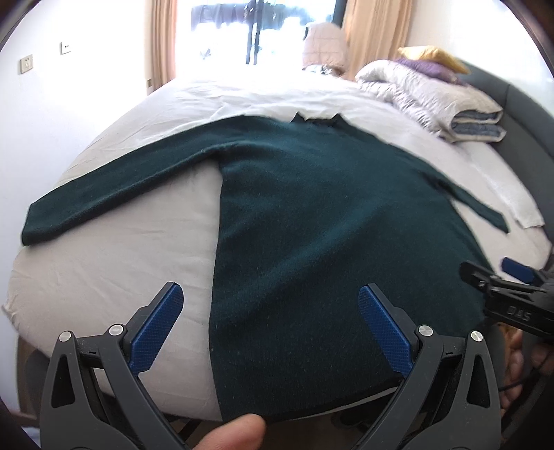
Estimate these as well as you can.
<question>Checking: how far is the dark green long-sleeved sweater located at (311, 221) from point (270, 184) (cm)? Reply in plain English.</question>
<answer>Somewhere around 9.6 cm.</answer>
<question>How far into the scene is point (342, 83), counting from the camera (cm)? Reply in plain English.</question>
<answer>It's about 134.6 cm away.</answer>
<question>What distance is the dark green long-sleeved sweater located at (311, 221) from the camera at (cm)? Reply in plain English.</question>
<answer>Maybe 30.9 cm.</answer>
<question>Compute the depth of point (172, 366) in camera coordinates. Give it in cm. Reply in plain English.</question>
<answer>That's 17.7 cm.</answer>
